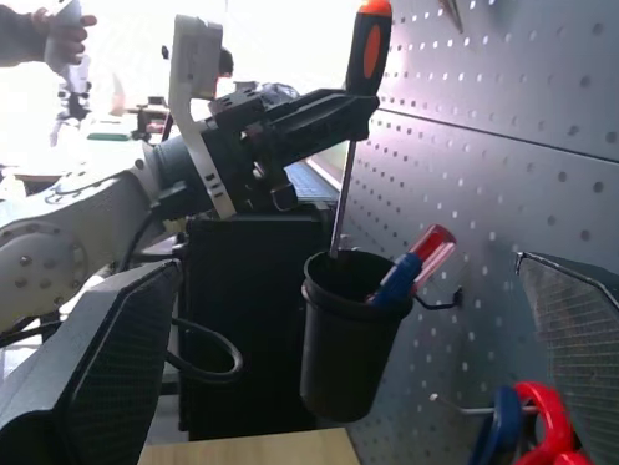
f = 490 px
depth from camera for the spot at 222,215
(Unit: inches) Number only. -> 10.9
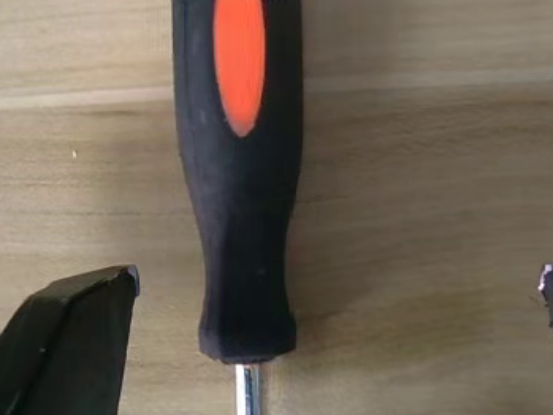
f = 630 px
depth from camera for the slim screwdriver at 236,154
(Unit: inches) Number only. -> 4.5
